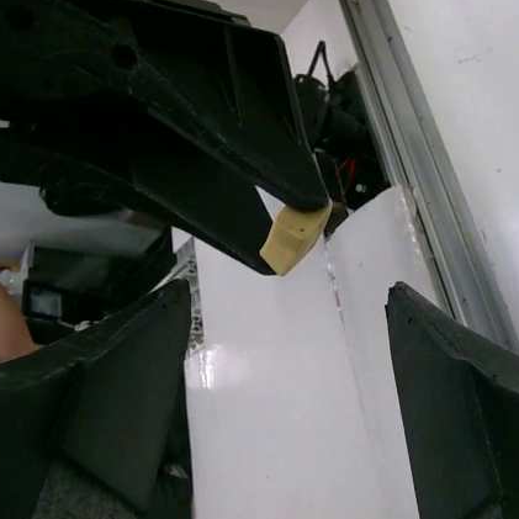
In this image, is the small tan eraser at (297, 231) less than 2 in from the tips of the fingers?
yes

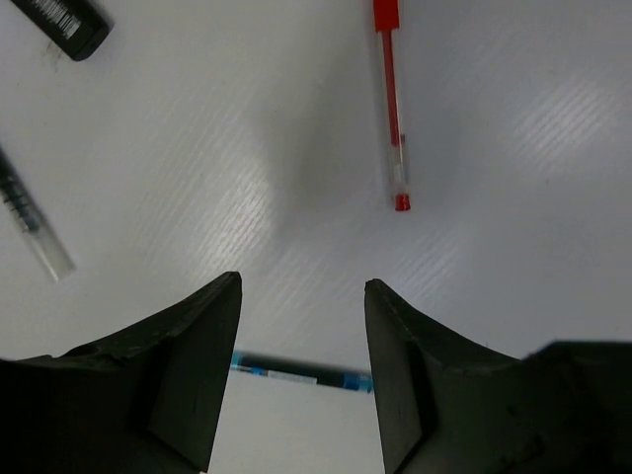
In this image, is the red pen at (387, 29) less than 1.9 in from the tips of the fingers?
no

